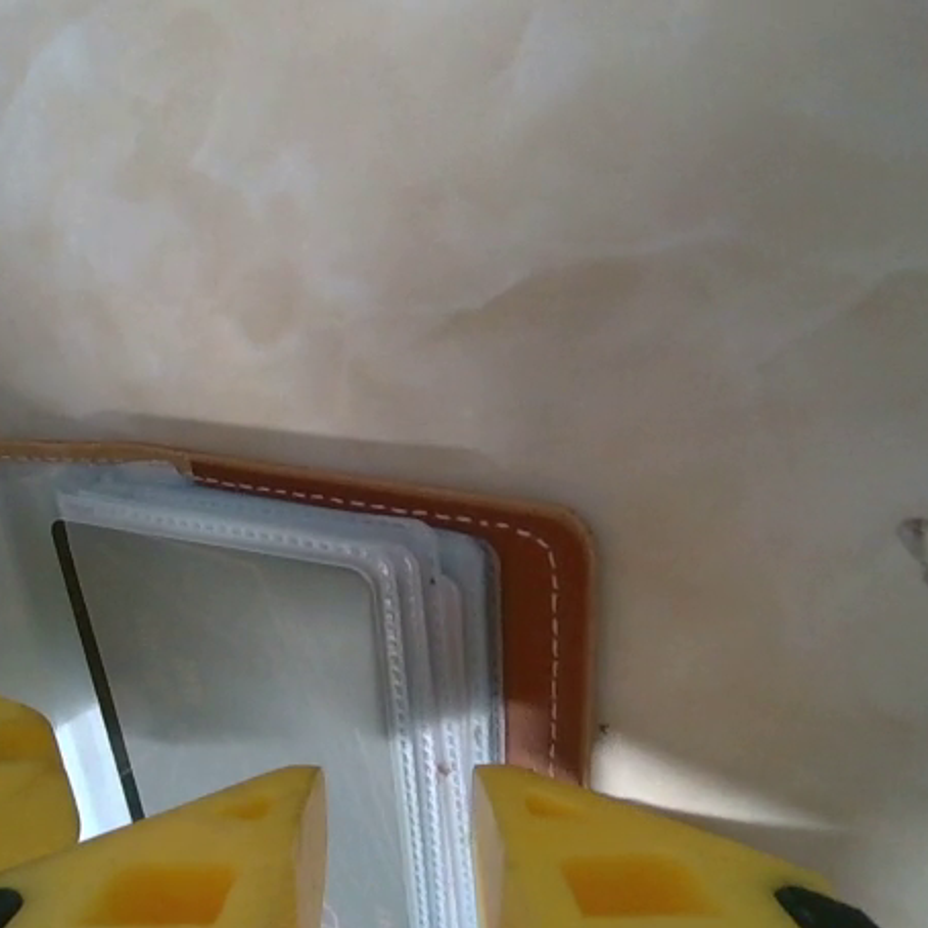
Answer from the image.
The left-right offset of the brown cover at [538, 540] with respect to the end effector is 0.6 inches right.
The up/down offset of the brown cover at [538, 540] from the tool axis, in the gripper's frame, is 1.1 inches up.
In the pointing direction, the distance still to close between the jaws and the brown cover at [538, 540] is 0.4 inches.
